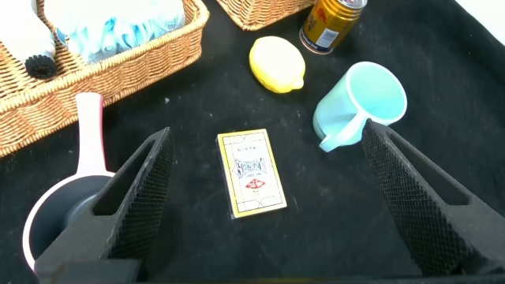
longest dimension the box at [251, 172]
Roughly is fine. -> About 4 in.
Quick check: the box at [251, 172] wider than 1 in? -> yes
